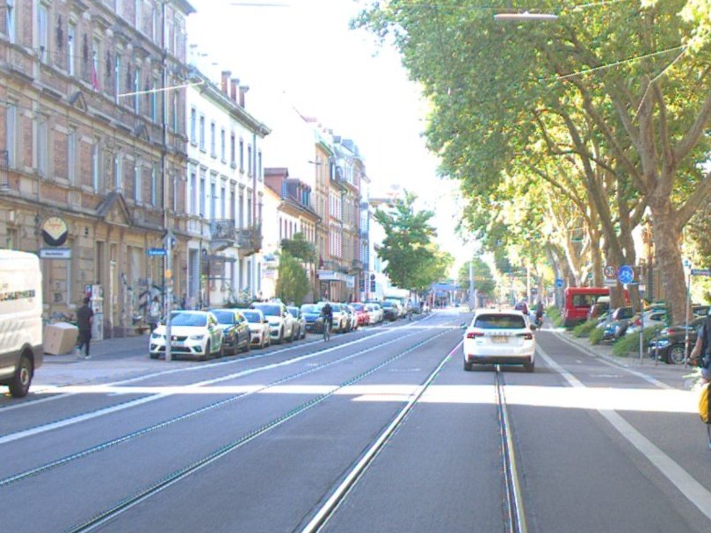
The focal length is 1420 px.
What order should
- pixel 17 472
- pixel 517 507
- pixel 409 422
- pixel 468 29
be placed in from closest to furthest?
pixel 517 507
pixel 17 472
pixel 409 422
pixel 468 29

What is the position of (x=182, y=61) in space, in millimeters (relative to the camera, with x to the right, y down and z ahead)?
(-8242, -9387, 70028)

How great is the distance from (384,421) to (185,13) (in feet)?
175

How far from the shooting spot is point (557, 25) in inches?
1654

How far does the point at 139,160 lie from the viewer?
62.6 metres

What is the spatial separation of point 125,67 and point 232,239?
19948 mm

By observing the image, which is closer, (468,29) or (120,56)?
(468,29)

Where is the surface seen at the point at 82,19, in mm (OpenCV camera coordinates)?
(-9828, -8540, 53283)

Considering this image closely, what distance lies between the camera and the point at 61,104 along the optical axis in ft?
166

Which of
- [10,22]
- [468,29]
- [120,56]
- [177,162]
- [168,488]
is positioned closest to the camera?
[168,488]

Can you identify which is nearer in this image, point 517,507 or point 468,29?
point 517,507

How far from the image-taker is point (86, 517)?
10.7 m

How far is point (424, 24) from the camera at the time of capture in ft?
139

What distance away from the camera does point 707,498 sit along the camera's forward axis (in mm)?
11786

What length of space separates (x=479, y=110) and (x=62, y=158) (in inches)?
583

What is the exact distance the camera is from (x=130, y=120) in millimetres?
60420

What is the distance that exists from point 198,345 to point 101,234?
13.8 meters

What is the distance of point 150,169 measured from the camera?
64310mm

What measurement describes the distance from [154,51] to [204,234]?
43.9 ft

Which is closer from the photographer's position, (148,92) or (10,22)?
(10,22)

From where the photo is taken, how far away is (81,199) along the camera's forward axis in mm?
52937

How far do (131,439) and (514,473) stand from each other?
5.48 metres

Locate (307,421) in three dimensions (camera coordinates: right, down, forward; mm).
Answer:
(-637, 2000, 19323)
